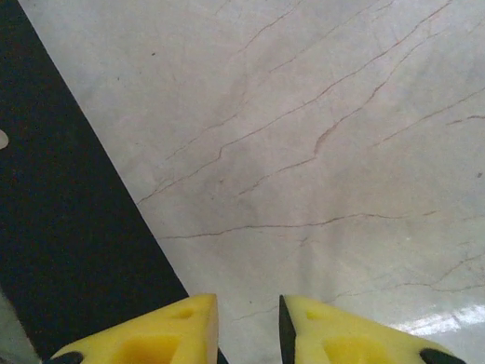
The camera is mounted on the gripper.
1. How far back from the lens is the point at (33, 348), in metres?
Approx. 0.080 m
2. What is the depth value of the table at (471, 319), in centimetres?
Approx. 10.3 cm
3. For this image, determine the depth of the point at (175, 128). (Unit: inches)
Approx. 5.4 in
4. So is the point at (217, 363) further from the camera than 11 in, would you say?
No
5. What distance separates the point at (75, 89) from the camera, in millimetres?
Approx. 159 mm
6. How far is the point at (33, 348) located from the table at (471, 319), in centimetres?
Approx. 11.3 cm
